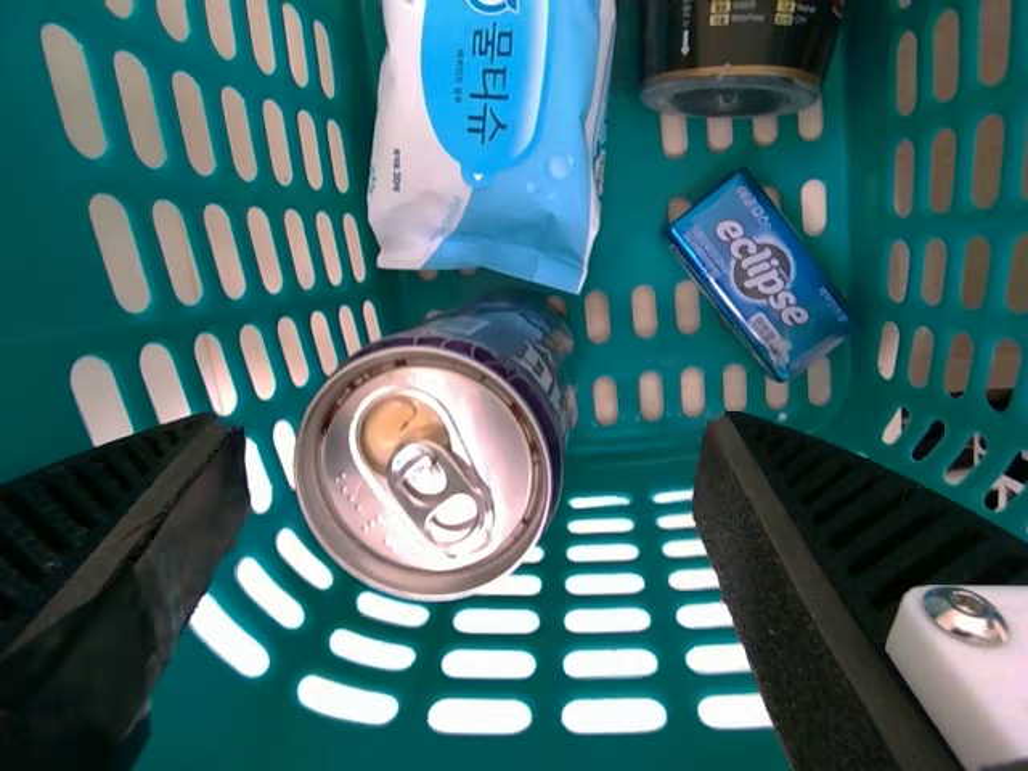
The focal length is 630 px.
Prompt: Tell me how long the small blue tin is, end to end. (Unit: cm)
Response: 7.6 cm.

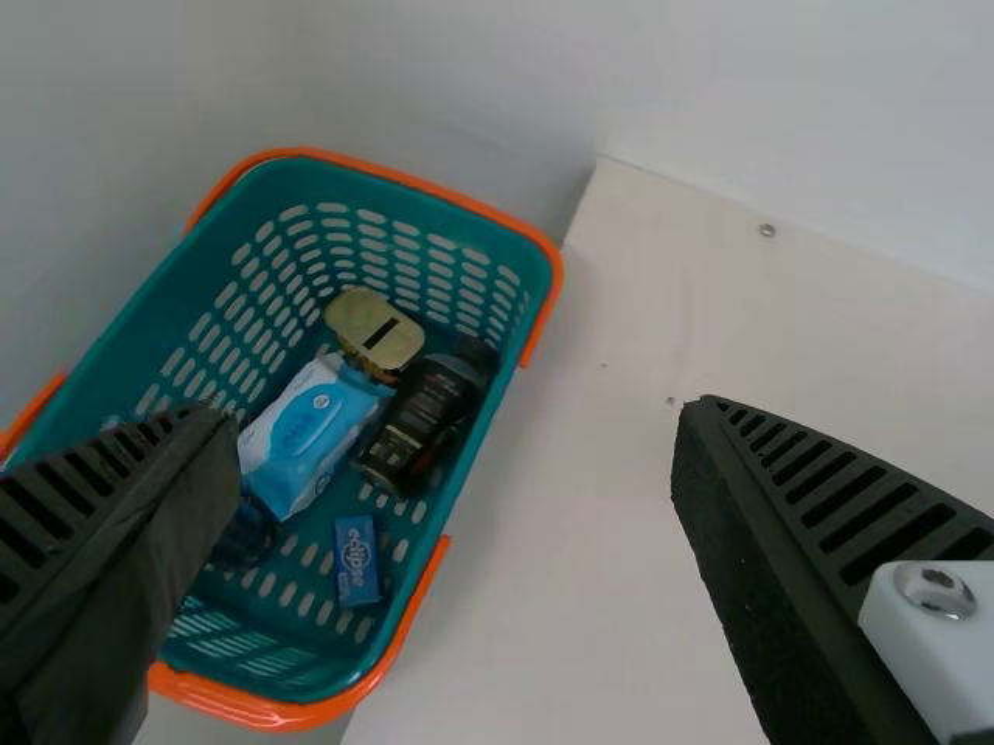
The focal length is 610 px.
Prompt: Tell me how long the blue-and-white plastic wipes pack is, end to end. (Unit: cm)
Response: 14.1 cm.

